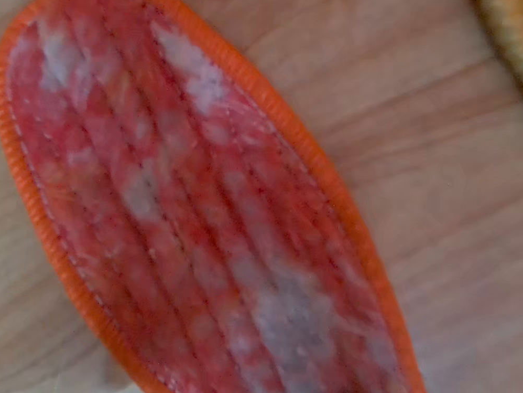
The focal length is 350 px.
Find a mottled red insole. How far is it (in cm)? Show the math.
Pixel: (209, 250)
Opposite edges: (116, 327), (321, 191)
Span in the image = √((321 - 116)² + (327 - 191)²) = 246 px
Physical span ≈ 6.5 cm
Depth = focal length · physical span / span in the image = 350 · 6.5 / 246 = 9.2 cm
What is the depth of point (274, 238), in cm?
9.2
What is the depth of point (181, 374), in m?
0.098
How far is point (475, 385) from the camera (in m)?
0.096
